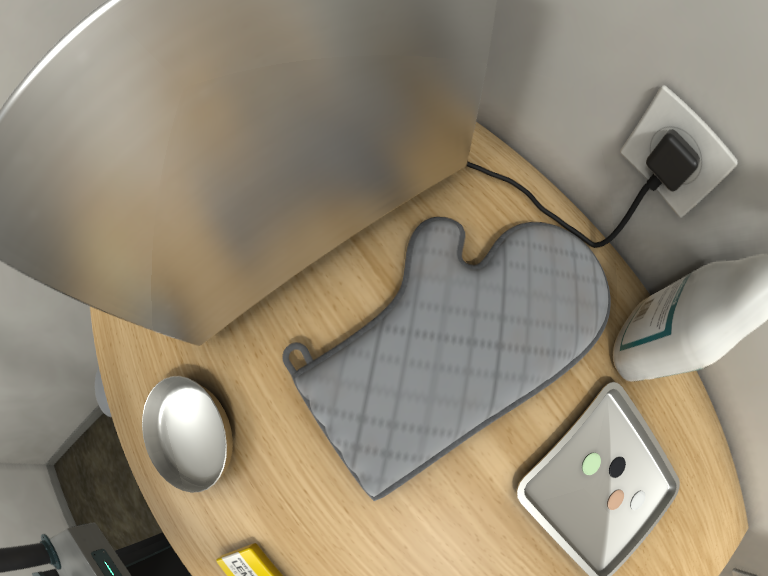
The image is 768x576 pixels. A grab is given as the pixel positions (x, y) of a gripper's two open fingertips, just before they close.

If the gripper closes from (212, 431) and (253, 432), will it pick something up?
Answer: Yes

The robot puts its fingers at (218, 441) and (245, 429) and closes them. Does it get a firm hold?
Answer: Yes

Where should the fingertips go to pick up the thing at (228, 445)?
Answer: [[220, 434], [246, 433]]

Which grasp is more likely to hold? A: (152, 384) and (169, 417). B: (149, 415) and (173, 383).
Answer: A

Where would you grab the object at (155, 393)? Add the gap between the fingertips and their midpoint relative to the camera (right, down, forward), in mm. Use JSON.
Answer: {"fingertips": [[157, 474], [174, 445]], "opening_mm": 50, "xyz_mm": [-226, 178, 210]}

